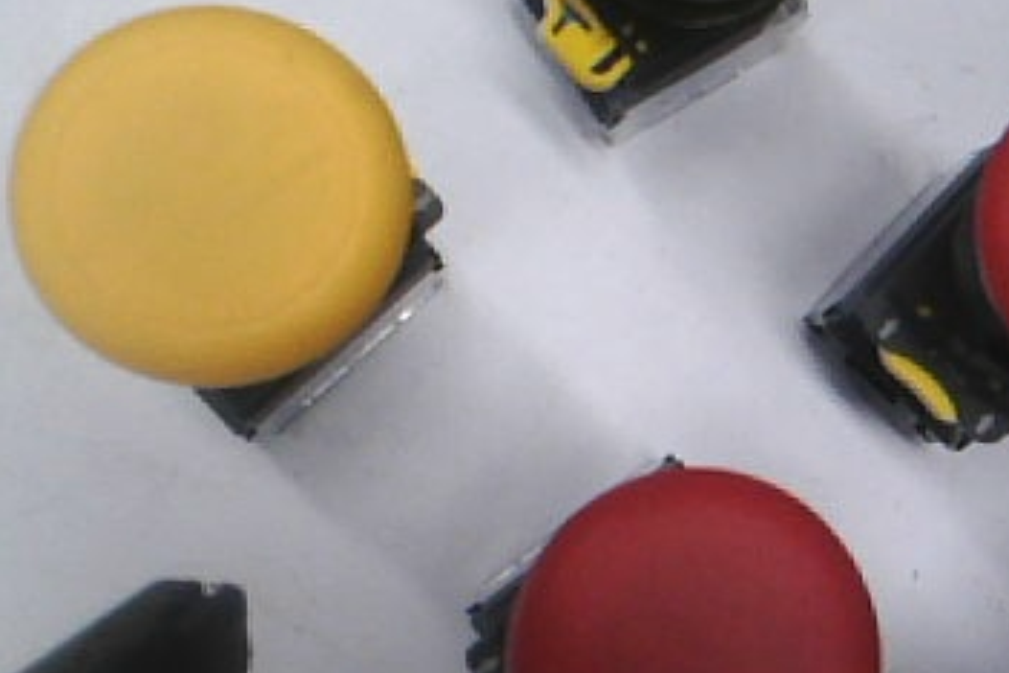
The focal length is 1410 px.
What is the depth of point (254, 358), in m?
0.139
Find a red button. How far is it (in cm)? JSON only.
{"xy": [694, 651], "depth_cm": 14.2}
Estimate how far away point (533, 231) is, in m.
0.220
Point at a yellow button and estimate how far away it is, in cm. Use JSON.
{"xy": [208, 194], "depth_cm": 13.9}
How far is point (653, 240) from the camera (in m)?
0.223
